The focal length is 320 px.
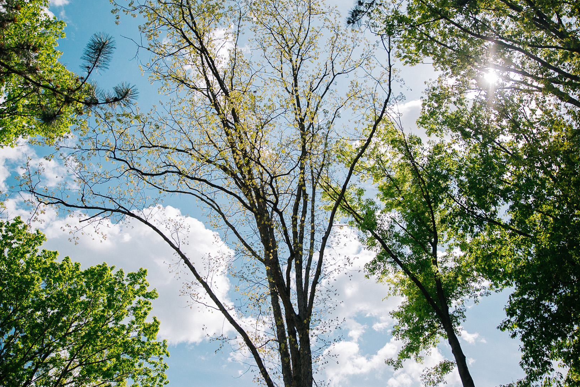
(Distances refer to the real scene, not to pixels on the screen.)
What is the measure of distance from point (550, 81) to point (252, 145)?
23.1 ft

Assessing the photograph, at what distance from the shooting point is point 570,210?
313 inches

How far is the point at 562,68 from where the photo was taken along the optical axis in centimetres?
851

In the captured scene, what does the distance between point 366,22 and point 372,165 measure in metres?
6.77

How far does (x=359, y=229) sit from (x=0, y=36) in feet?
38.1

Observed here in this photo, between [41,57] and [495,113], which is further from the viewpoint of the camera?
[495,113]

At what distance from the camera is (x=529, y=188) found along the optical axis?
8.73m

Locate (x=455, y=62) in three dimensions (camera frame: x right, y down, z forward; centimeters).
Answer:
(476, -377, 921)

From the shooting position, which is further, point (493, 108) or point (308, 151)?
point (493, 108)

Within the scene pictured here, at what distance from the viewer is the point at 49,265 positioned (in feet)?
45.3

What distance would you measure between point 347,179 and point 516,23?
21.7 feet

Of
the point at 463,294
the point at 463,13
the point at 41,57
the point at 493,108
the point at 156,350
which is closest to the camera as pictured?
the point at 41,57

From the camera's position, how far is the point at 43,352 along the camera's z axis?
40.8ft

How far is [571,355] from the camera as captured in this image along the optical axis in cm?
752

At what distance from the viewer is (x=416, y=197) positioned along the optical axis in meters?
12.4

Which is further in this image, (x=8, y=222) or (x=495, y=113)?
(x=8, y=222)

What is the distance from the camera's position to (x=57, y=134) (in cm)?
976

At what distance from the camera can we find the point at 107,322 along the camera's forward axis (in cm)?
1417

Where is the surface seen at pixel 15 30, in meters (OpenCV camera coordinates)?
(-5.38, -3.18, 6.12)

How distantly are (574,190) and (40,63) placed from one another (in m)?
11.2

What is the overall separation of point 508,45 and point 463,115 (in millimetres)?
3419

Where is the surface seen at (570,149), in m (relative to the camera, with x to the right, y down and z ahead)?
(6.26, -0.98, 7.21)

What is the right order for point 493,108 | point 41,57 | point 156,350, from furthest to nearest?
point 156,350
point 493,108
point 41,57
